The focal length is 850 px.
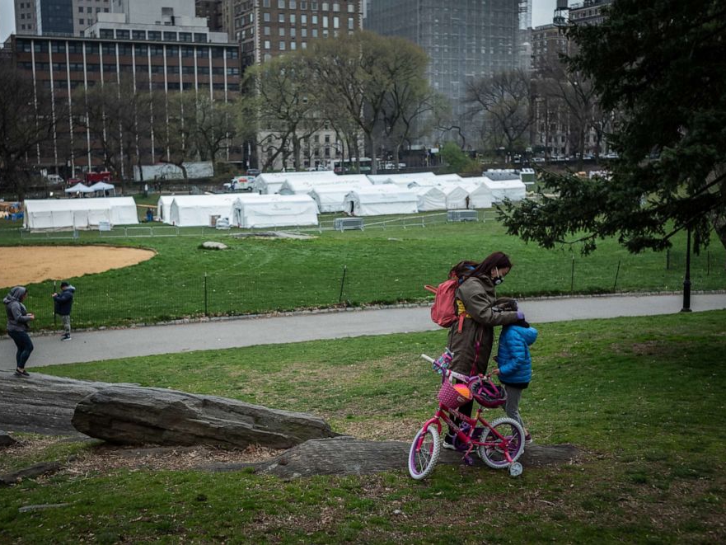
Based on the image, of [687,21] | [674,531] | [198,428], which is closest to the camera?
[674,531]

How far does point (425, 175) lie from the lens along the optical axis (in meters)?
75.3

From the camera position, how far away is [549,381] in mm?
14753

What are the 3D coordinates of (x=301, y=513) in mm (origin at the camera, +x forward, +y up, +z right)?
(7580, -2139, -549)

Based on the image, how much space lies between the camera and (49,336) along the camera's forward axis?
76.5 feet

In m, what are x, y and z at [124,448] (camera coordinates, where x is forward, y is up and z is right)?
(10.58, -2.19, -2.97)

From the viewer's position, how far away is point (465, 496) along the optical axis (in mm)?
7937

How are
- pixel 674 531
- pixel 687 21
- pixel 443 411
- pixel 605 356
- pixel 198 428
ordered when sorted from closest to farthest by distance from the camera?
pixel 674 531
pixel 443 411
pixel 198 428
pixel 687 21
pixel 605 356

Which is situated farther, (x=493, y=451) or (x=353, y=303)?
(x=353, y=303)

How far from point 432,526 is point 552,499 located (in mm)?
1281

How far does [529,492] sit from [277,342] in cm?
1434

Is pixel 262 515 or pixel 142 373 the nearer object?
pixel 262 515

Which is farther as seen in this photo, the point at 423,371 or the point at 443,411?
the point at 423,371

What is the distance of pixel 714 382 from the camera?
44.6 ft

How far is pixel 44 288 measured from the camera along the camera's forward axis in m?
29.0

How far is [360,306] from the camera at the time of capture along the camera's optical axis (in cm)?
2697

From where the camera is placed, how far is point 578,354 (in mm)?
16780

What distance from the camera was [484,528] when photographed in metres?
7.25

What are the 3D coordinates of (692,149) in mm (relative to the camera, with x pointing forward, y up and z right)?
(11210, 1612, 4326)

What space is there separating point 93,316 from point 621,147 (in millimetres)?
16690

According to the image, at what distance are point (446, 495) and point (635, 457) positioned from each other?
2.46 meters

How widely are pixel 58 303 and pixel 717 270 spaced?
936 inches

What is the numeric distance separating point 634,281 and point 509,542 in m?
25.2
